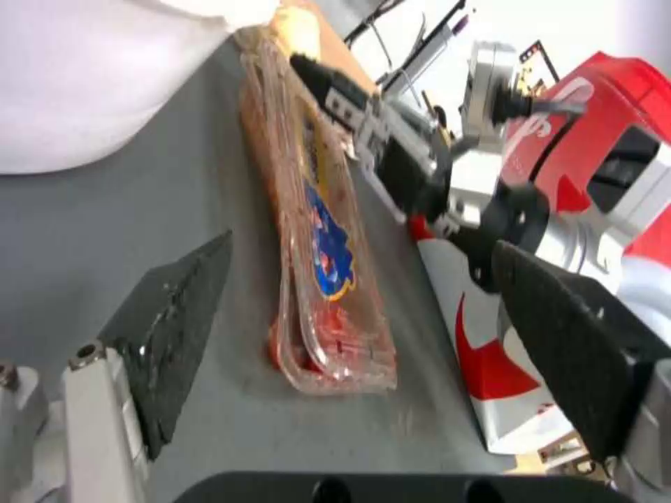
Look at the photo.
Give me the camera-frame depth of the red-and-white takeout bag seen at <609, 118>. 31.9cm
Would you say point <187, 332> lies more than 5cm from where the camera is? Yes
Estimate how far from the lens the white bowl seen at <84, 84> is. 10.0cm
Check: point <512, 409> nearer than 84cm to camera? Yes
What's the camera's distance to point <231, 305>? 18.7cm
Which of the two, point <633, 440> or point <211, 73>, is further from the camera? Point <211, 73>
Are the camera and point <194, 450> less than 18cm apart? Yes
